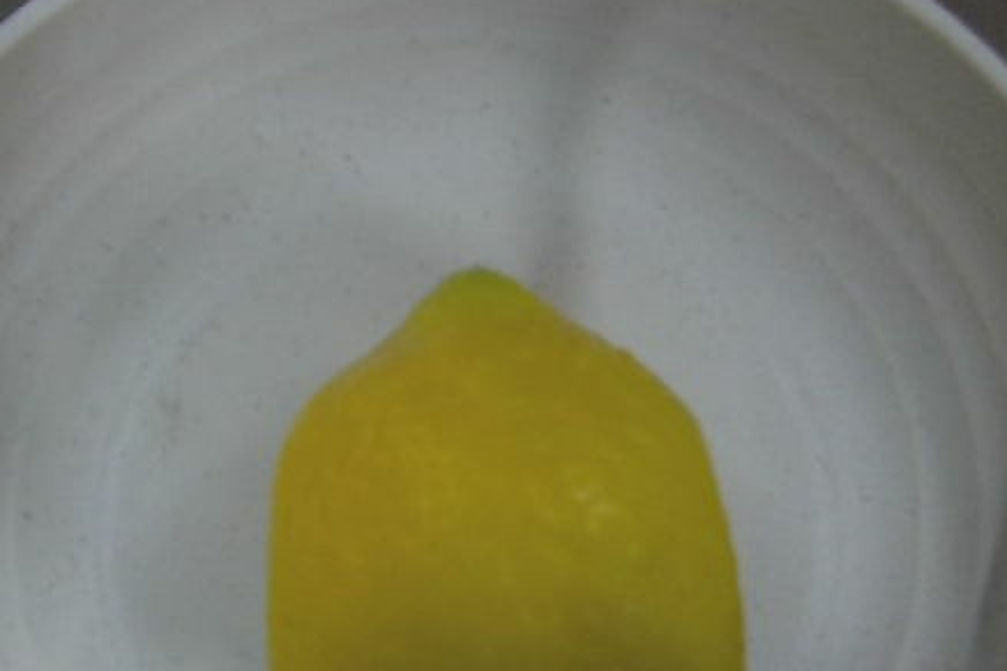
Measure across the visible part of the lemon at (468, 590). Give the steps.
Real size ≈ 5.4 cm
Edges: (270, 590), (736, 590)
Apparent size = 736 − 270 = 466 px
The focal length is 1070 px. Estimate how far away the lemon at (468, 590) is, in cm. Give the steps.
Depth = focal length × real size ÷ apparent size = 1070 × 5.4 ÷ 466 = 12.4 cm
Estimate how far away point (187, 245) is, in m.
0.16
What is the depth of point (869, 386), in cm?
16.5
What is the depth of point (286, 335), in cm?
16.5
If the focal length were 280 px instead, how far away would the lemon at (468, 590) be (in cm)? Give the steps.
Depth = focal length × real size ÷ apparent size = 280 × 5.4 ÷ 466 = 3.2 cm
